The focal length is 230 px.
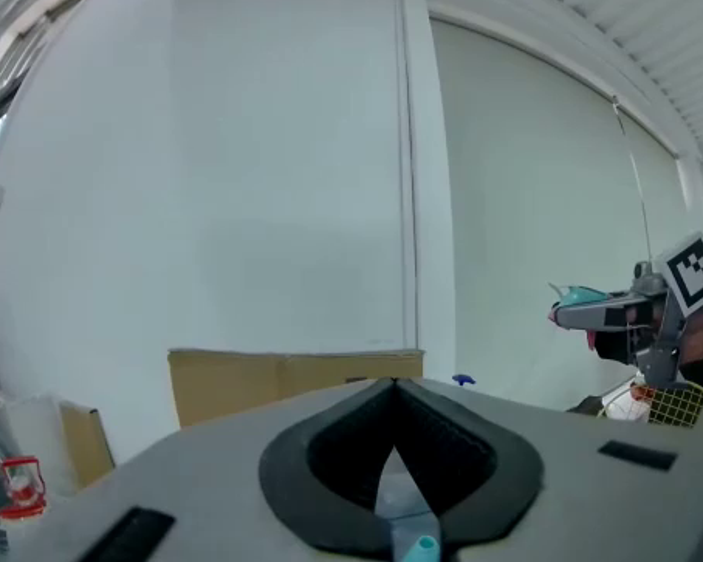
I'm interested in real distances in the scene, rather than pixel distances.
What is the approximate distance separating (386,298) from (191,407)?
23.02 inches

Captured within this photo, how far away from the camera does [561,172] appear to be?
30.53 inches

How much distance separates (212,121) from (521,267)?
1163 mm

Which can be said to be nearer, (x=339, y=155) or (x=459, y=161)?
(x=339, y=155)

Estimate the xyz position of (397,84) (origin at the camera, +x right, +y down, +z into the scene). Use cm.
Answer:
(12.4, -62.2, 58.5)

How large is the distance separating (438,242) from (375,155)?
0.962 ft

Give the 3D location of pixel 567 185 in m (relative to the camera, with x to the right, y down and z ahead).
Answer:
(1.023, -0.455, 0.776)

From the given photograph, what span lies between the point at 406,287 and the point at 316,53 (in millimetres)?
804

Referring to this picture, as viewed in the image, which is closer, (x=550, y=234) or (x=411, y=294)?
(x=411, y=294)

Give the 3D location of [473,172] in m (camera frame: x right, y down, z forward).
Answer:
(0.450, -0.410, 0.747)

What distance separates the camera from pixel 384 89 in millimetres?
584

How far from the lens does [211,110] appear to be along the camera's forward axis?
0.564 metres

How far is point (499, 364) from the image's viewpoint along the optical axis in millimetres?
744

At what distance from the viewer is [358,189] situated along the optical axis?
577 millimetres

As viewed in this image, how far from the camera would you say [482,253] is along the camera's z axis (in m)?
0.743

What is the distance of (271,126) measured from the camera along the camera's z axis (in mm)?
571

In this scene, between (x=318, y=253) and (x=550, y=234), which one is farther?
(x=550, y=234)

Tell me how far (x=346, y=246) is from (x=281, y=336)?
0.886ft

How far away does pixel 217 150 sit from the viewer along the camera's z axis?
565 millimetres

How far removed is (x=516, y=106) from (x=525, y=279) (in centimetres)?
85.4

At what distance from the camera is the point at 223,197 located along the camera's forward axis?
56.5 cm
